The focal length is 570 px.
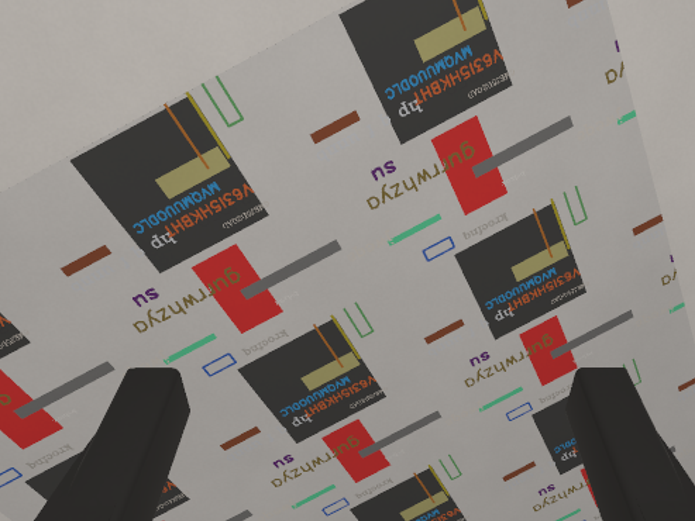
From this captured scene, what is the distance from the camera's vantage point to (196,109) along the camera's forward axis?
132mm

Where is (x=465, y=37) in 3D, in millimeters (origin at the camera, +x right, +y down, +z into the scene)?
(28, -53, 132)

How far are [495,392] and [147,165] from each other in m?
0.122

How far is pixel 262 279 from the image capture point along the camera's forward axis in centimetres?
15.3

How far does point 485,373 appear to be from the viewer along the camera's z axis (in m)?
0.177

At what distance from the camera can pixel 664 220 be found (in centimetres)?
16.1

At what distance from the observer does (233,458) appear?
0.177 metres

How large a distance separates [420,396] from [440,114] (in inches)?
3.43

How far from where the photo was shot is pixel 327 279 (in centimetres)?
15.5

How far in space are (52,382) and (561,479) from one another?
0.169m

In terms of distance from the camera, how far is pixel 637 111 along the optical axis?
146 millimetres

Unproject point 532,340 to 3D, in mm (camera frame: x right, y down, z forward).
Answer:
(58, 25, 173)

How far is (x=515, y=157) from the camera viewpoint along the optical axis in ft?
0.481

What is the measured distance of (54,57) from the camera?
0.408 ft

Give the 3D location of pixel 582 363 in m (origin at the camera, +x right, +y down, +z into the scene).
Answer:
(0.077, 0.034, 0.181)
